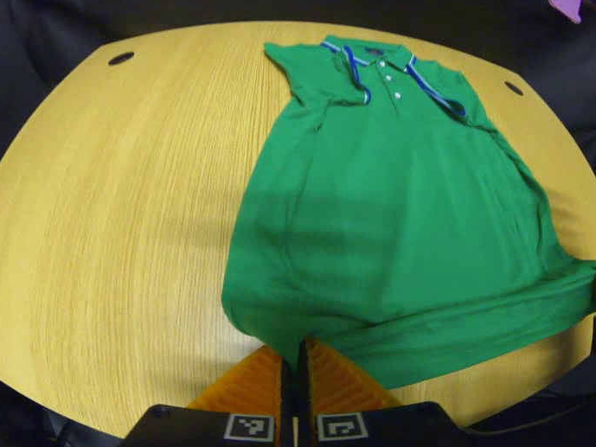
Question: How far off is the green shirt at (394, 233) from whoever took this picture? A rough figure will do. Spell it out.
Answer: One hundred eighty-four millimetres

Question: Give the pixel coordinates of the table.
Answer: (108, 215)

